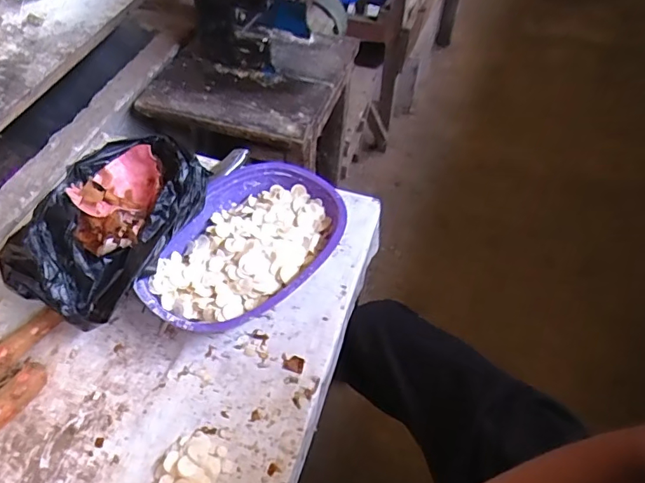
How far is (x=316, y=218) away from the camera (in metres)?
0.709

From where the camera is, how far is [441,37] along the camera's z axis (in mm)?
2071

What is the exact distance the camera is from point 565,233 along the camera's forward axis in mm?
1728

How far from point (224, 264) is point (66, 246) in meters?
0.203

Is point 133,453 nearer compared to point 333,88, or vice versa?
point 133,453

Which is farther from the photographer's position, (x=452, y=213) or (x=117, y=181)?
(x=452, y=213)

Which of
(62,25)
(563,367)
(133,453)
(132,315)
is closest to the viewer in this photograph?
(133,453)

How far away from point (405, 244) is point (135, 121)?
0.912 meters

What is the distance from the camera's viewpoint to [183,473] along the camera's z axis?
20.22 inches

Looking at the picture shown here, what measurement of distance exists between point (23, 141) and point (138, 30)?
728mm

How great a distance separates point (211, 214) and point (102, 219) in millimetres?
163

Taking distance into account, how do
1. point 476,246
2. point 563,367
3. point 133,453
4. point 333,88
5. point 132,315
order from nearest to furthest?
point 133,453
point 132,315
point 333,88
point 563,367
point 476,246

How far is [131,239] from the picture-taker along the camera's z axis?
2.031 ft

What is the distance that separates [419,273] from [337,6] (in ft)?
2.596

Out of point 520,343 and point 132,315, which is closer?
point 132,315

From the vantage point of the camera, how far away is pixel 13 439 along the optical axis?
54.0 centimetres

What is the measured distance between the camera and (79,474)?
1.711 feet

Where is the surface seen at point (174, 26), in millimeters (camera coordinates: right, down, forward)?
(-348, -503, 1127)

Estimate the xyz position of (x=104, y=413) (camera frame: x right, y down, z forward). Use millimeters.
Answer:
(-264, 210, 568)

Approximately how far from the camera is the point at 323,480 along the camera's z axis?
3.546ft

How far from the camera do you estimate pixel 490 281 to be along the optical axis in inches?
62.79

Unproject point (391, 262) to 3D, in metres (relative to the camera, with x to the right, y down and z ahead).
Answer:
(0.195, 0.062, 1.512)

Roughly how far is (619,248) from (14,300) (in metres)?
1.725
